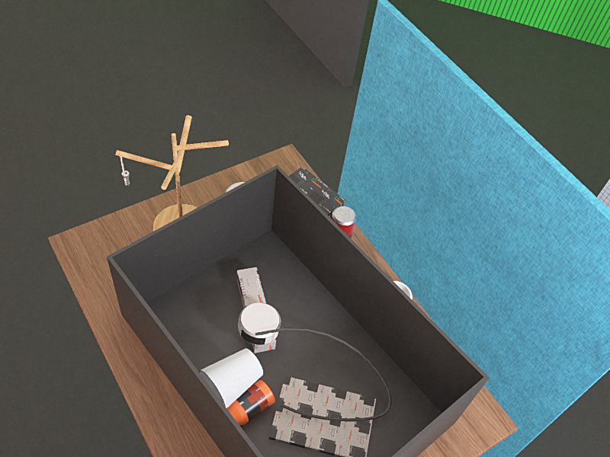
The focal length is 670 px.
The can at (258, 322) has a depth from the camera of 1.33 m.
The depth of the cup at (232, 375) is 1.23 m.
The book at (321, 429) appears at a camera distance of 1.28 m.
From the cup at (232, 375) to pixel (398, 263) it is 0.83 m.
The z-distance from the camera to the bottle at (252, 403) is 1.26 m.
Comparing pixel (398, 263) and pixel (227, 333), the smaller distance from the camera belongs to pixel (227, 333).
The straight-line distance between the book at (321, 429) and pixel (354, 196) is 0.88 m.
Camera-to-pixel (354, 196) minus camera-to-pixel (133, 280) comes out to 0.68 m.
